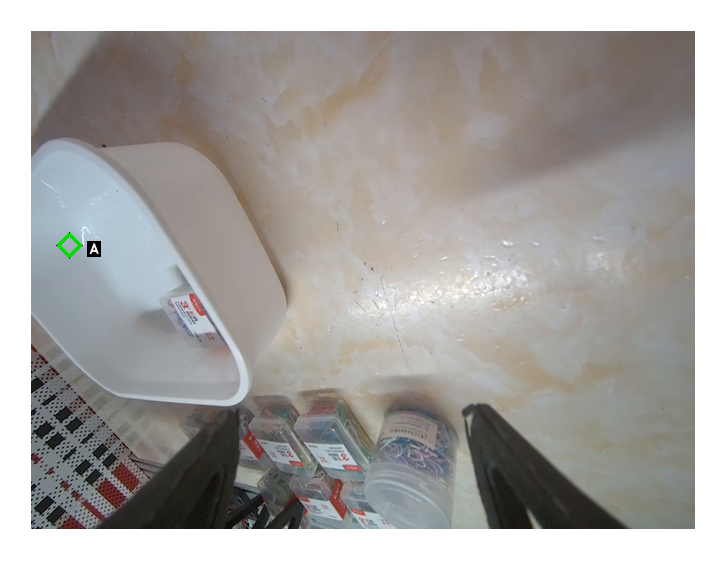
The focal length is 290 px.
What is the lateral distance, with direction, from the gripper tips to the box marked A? left by 0.261 m
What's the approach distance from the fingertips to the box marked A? 0.181 m
